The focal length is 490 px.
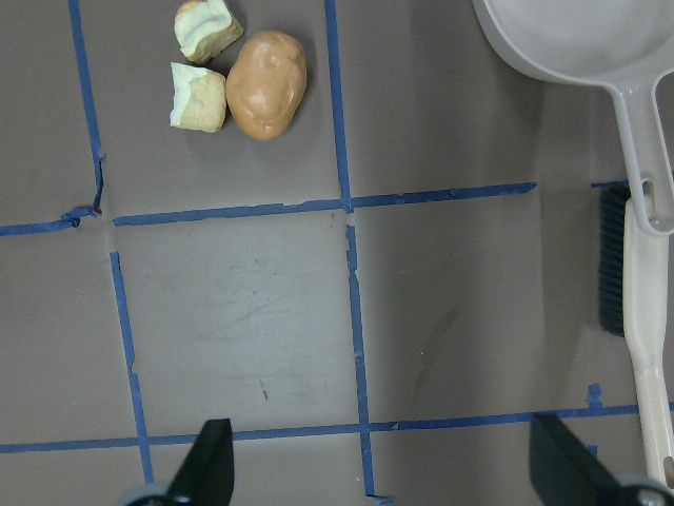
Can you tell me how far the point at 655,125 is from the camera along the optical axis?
395 mm

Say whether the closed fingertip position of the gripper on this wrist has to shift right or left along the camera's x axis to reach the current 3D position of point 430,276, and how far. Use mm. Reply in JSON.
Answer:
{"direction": "right", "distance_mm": 79}

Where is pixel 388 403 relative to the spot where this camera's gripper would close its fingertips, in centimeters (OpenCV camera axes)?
(3.9, 10.0, 35.7)

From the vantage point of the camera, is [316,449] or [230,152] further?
[316,449]

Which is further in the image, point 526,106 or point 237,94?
point 526,106

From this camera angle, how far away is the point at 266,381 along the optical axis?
517mm

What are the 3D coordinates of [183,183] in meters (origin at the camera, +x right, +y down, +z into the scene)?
(-0.155, -0.070, 0.484)

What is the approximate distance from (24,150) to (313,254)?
0.996 ft

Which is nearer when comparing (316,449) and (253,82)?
(253,82)

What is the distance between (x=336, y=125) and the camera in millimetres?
472

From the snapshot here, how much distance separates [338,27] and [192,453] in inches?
16.77

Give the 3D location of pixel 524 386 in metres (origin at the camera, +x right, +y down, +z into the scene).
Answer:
(0.193, 0.137, 0.510)

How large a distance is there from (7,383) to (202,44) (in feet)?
1.351

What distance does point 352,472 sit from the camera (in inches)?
20.93

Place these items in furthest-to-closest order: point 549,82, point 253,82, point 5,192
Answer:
point 5,192 → point 549,82 → point 253,82

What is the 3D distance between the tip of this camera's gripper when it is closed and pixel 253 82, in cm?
33.6

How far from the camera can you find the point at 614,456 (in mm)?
520

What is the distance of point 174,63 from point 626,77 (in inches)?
15.37

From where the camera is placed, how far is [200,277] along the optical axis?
1.640ft

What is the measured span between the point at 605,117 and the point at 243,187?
13.92 inches

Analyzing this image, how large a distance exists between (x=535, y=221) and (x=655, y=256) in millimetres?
106

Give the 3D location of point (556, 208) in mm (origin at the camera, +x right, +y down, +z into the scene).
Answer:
(212, -46, 479)

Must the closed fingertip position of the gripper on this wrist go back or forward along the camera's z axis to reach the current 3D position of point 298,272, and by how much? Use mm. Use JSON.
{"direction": "forward", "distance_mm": 336}

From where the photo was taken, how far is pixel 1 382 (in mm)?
524

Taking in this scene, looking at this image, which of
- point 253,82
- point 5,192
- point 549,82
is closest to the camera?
point 253,82

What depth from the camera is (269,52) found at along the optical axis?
413mm

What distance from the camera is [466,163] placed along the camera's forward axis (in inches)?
18.65
